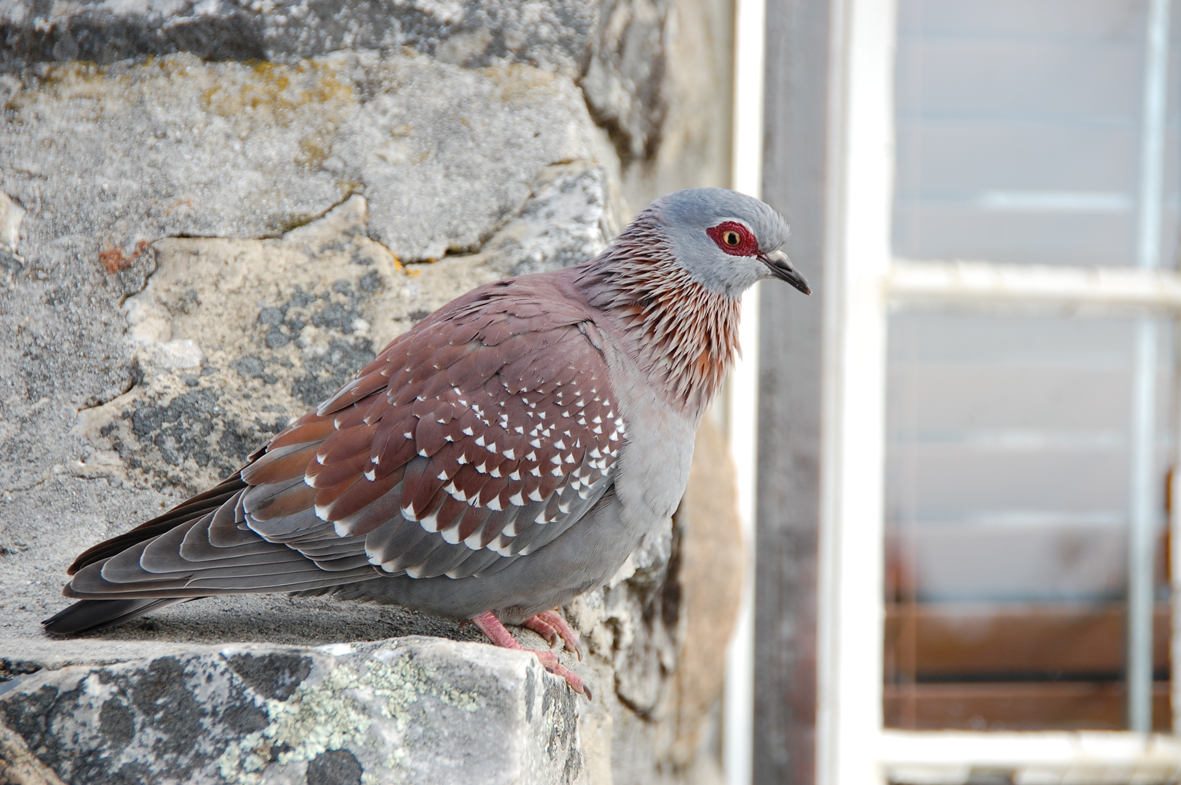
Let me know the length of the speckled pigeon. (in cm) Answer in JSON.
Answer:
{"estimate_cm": 32.0}
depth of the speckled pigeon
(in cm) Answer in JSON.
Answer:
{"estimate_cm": 46.3}
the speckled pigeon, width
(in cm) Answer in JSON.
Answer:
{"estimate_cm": 15.3}
